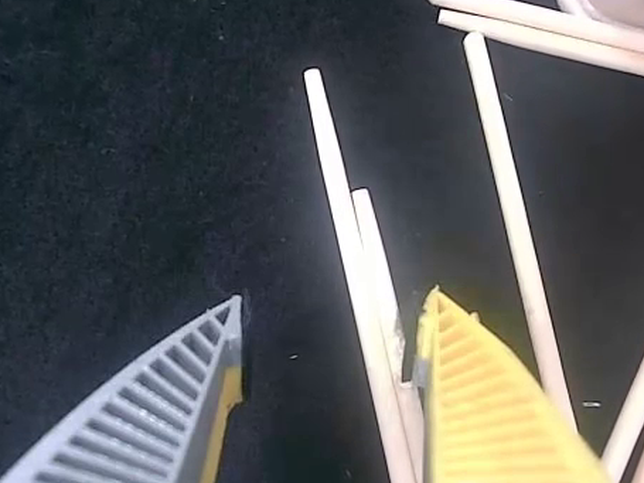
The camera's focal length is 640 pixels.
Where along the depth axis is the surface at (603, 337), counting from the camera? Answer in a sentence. The estimated depth of the surface at (603, 337) from the camera is 167 millimeters.
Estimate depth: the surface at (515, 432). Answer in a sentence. The z-distance from the camera to the surface at (515, 432) is 95 millimeters.
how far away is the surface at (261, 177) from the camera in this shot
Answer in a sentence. The surface at (261, 177) lies at roughly 172 millimeters from the camera.
